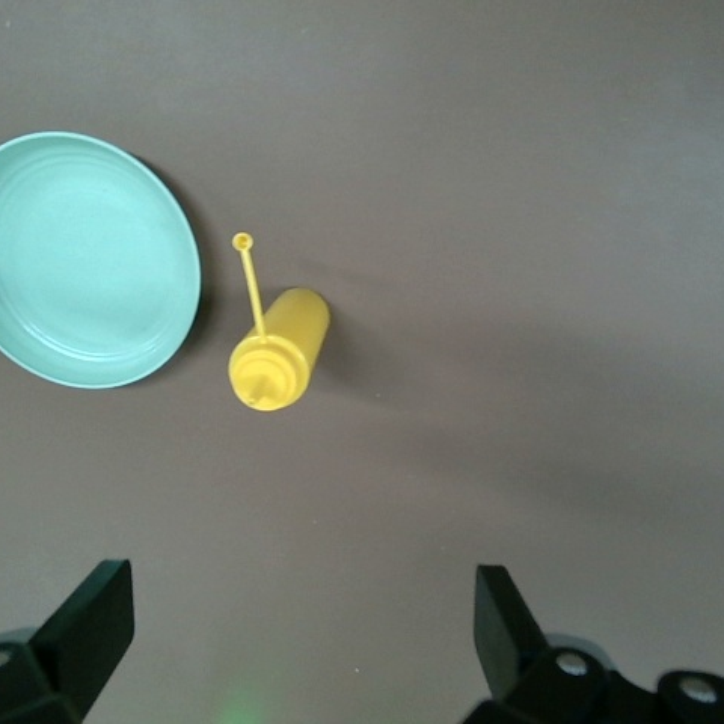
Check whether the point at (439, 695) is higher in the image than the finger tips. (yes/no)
No.
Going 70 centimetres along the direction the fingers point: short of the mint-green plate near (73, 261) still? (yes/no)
No.
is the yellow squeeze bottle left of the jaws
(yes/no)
Yes.
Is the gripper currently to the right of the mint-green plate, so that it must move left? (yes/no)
Yes.
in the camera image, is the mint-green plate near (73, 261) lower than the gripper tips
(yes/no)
No.
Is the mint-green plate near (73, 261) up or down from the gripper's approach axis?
Up.
